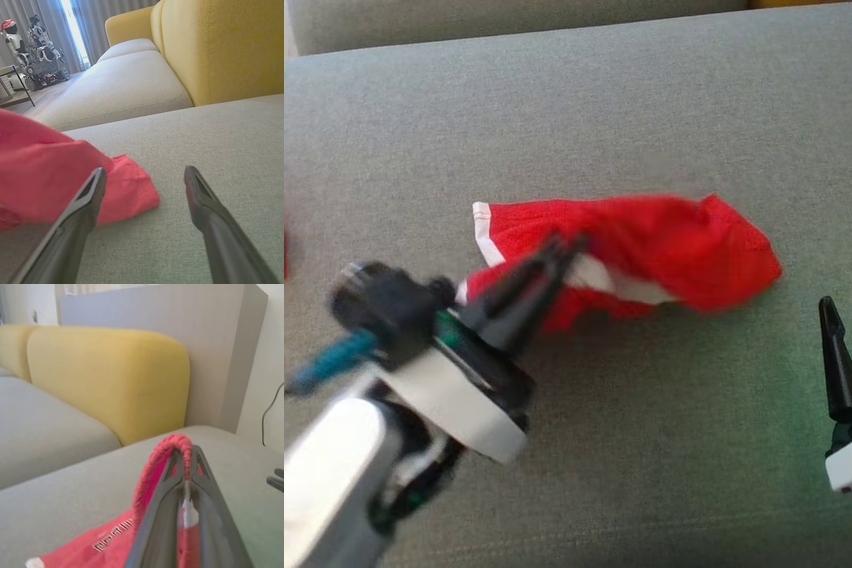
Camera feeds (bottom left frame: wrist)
Input: I'd like the distance from the camera to the yellow back cushion at (106,375). No need to be exact. Tell me briefly.
Output: Approximately 78 cm.
Input: So how far away from us is the surface at (204,308) in this picture? No need to be exact. Tell me briefly.
Output: 73 cm from the camera.
Input: What's the distance to the surface at (242,358) from the camera position? No need to be exact. Tell me briefly.
Output: Around 75 cm.
Input: At what distance from the camera does the surface at (23,331) appear? No need to be exact. Tell me briefly.
Output: 153 cm from the camera.
Input: In this picture, how far from the camera is the surface at (77,530)? No need to be exact. Answer in a sentence.
Output: The camera is 30 cm from the surface at (77,530).
Input: Pick the nearer of the surface at (12,314) and the surface at (18,334). Tell me briefly.
Output: The surface at (18,334), I think.
